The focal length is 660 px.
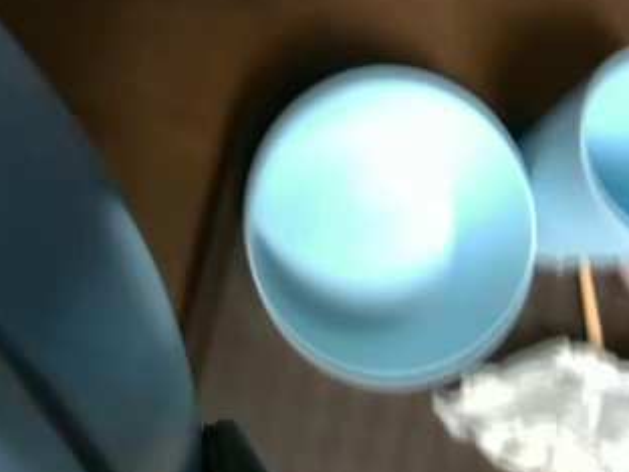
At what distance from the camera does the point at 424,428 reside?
12.74 inches

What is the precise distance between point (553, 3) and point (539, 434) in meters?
0.209

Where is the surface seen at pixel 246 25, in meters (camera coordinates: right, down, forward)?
(-0.032, -0.098, 0.302)

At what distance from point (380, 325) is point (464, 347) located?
0.039 m

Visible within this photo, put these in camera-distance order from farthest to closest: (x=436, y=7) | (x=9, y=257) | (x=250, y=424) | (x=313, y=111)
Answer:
(x=436, y=7), (x=250, y=424), (x=313, y=111), (x=9, y=257)

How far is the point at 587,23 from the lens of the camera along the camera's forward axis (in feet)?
1.174

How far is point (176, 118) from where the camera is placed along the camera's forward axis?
29.1 cm

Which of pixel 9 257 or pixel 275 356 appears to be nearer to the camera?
pixel 9 257

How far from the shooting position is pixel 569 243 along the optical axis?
0.278 metres

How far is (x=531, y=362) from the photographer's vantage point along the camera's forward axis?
32.1 cm

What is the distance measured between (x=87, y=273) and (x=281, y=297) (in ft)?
0.728

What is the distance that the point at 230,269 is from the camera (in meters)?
0.296

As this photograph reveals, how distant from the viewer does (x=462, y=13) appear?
33.6 centimetres

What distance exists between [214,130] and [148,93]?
0.034 meters

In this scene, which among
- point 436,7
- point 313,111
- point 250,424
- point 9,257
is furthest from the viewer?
point 436,7

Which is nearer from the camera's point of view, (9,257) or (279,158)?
(9,257)

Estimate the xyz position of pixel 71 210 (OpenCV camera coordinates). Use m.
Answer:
(-0.026, -0.003, 0.068)

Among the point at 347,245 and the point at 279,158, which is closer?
the point at 279,158

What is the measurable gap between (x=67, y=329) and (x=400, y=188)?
0.261m

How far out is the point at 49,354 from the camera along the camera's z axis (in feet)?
0.176

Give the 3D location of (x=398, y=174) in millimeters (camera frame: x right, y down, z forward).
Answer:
(36, -28, 310)

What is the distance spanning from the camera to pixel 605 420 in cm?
30.7
